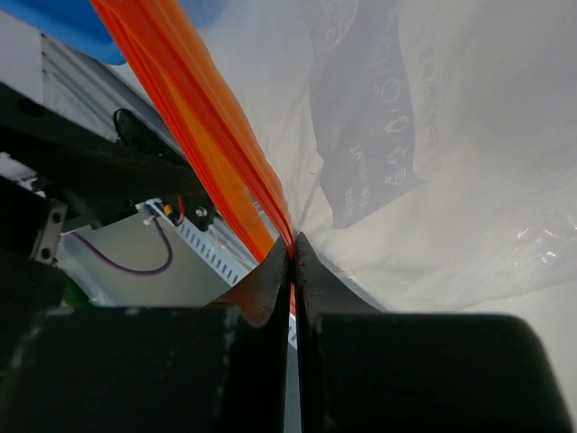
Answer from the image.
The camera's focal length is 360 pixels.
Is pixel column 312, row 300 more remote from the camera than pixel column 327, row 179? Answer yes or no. no
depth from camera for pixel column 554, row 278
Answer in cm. 28.0cm
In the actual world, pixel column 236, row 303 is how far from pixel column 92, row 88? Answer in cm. 58.0cm
